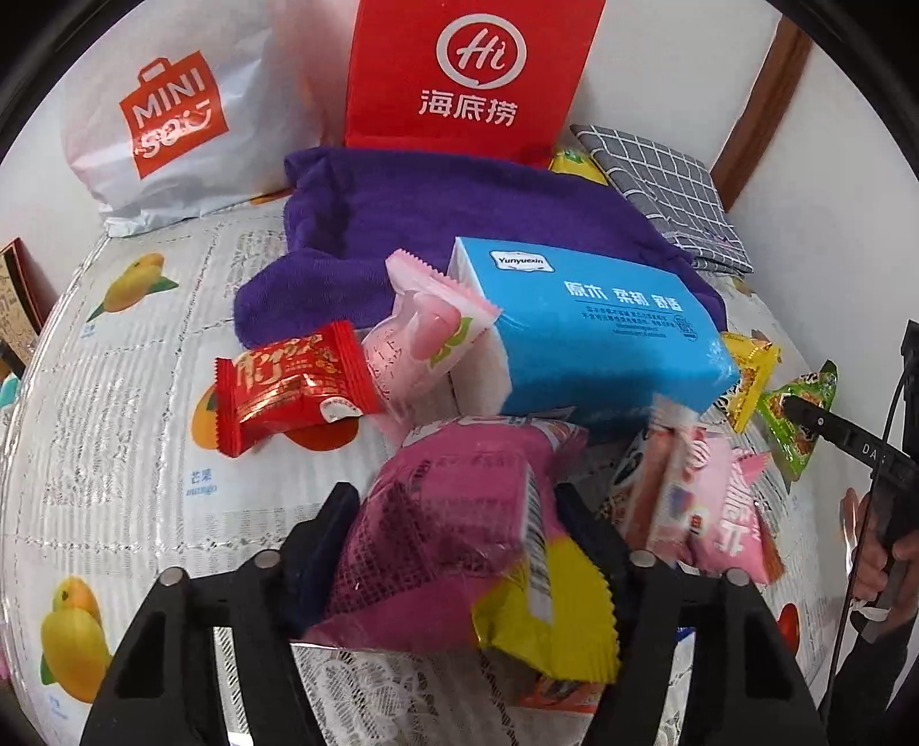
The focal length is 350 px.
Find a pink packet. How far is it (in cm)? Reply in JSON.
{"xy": [438, 317], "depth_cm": 12.7}
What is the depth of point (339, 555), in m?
0.083
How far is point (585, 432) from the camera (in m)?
0.127
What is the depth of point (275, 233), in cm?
22.1
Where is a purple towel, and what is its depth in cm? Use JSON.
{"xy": [359, 205], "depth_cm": 25.9}
